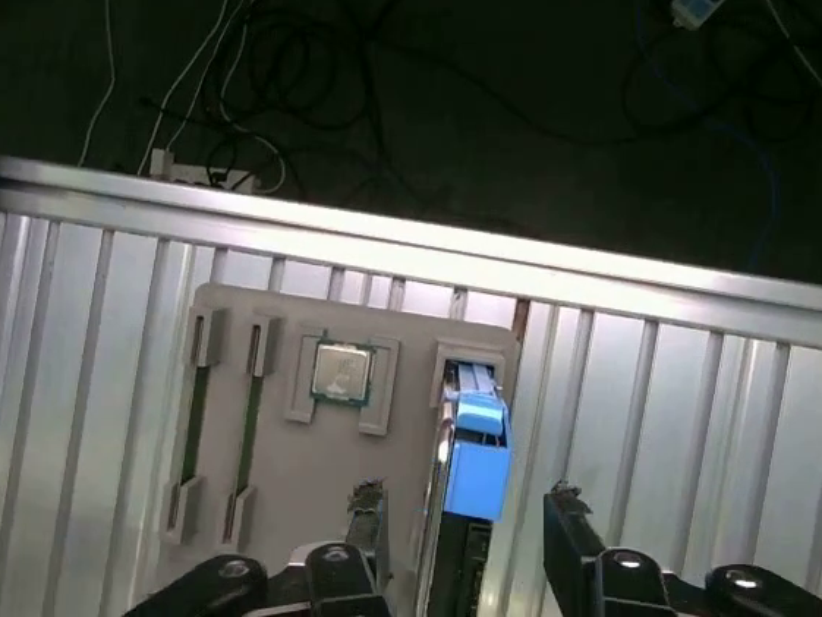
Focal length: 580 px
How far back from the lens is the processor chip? 352 millimetres.
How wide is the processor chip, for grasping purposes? 34 millimetres.
